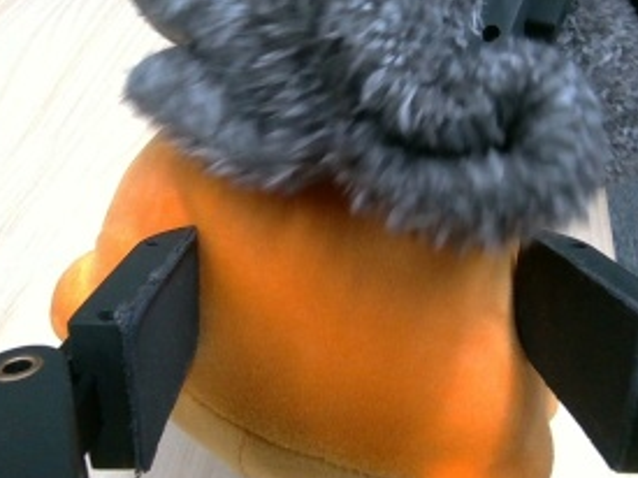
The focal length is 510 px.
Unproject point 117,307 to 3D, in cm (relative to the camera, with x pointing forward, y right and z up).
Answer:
(6.9, -2.8, -0.9)

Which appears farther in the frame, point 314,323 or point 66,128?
point 66,128

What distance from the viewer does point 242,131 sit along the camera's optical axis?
0.088 m

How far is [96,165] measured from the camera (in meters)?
0.269

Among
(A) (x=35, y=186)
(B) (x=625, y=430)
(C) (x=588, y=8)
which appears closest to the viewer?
(B) (x=625, y=430)

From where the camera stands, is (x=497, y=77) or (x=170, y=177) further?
(x=170, y=177)

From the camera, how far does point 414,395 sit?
3.29 inches

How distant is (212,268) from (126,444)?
35mm

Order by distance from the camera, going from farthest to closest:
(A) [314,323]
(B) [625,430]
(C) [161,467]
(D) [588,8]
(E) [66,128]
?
(E) [66,128], (C) [161,467], (D) [588,8], (A) [314,323], (B) [625,430]

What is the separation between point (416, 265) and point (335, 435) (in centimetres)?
3.3

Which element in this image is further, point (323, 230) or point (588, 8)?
point (588, 8)

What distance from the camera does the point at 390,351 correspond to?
8.4 centimetres

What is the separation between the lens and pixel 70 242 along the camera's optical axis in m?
0.239

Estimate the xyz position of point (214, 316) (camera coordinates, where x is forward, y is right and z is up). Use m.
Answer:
(0.097, -0.020, -0.015)

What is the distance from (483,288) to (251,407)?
1.87 inches

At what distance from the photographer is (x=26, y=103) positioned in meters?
0.302

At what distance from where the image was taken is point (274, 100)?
8.4 centimetres

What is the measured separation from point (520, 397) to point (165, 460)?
0.140 meters

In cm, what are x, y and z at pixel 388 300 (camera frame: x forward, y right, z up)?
(8.3, 1.1, -1.0)

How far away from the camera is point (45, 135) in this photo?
28.5cm

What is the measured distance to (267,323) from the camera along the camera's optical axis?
91 mm
